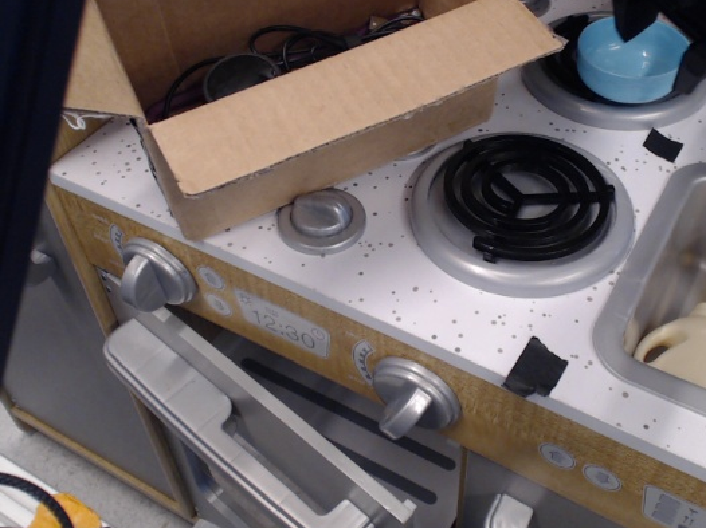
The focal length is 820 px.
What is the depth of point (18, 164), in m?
0.15
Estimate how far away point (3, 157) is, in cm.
15.2
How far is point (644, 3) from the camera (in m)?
0.50
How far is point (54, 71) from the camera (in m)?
0.15
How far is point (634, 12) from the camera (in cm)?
50.4
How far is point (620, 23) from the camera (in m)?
0.51
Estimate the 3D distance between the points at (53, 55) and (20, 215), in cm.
3.3
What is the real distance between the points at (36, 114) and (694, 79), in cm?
39.6
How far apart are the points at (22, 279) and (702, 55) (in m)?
0.38
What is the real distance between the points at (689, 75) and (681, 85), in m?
0.02
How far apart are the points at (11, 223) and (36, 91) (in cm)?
2.8
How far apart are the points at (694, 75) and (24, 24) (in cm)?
39.7
